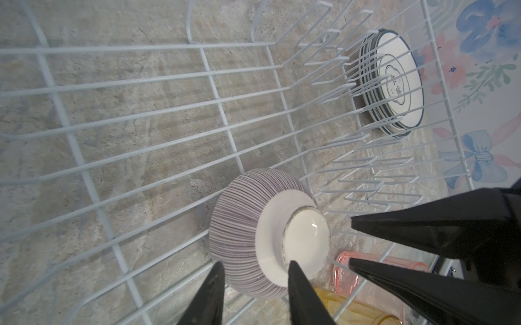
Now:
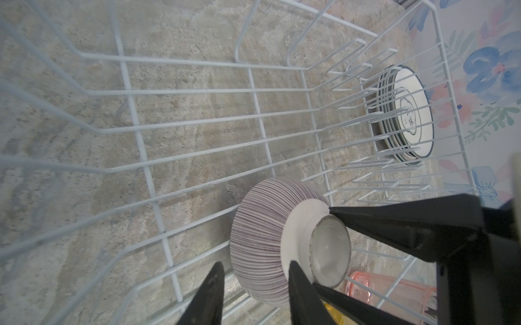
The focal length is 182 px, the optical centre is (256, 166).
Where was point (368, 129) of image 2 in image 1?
[350, 103]
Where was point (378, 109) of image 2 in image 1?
[361, 80]
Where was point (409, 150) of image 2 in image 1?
[396, 121]
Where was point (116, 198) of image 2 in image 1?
[60, 207]
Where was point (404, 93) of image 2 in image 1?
[387, 58]
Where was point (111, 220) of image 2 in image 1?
[57, 231]
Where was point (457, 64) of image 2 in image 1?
[450, 22]
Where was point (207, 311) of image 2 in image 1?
on the gripper
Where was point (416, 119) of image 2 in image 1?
[404, 86]
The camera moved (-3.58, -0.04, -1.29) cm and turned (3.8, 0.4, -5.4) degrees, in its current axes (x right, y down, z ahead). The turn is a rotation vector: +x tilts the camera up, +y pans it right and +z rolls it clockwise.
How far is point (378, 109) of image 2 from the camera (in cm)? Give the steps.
Same point in image 1: (361, 80)
Lens distortion: small, but non-square pixels can throw off triangulation
Depth by eye ≈ 33.8 cm
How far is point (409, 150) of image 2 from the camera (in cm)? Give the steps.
Same point in image 1: (396, 121)
Lens distortion: small
Corrected for the turn = (396, 121) rotated by (-3.8, -0.4, 5.4) degrees = (395, 147)
Shift in x = 395 - 409 = -14 px
Pixels from centre = 395 - 256 = 139 px
Depth = (focal length × move right - pixels from centre × move ahead) / shift = (182 × (-3.58) - 139 × (-1.29)) / (-14) = (-651.56 - (-179.31)) / (-14) = -472.25 / (-14) = 33.7 cm
